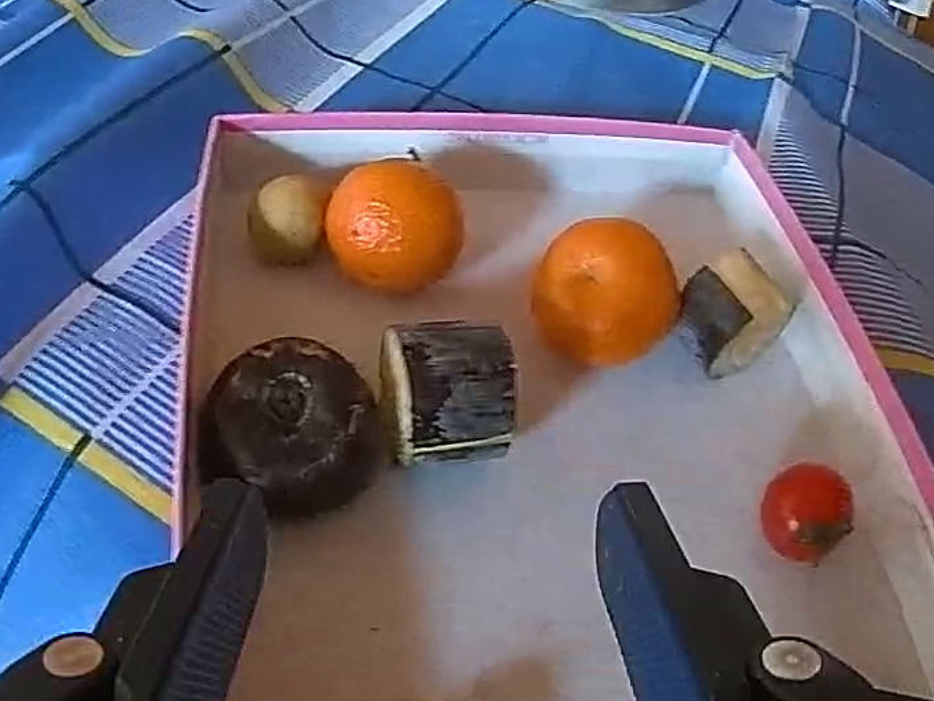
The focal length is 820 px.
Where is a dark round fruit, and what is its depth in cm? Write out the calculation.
Pixel: (289, 422)
Endpoints: (212, 385), (377, 471)
Apparent span = sqrt((377 - 212)^2 + (471 - 385)^2) = 186 px
True span ≈ 4.3 cm
Distance from the camera = focal length * true span / apparent span = 820 * 4.3 / 186 = 19.0 cm
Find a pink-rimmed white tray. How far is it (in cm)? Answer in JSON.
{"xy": [437, 614], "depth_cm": 17.8}
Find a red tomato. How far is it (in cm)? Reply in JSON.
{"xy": [805, 511], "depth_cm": 18.3}
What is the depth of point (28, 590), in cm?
17.6
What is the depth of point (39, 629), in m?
0.17
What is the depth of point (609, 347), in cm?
21.8
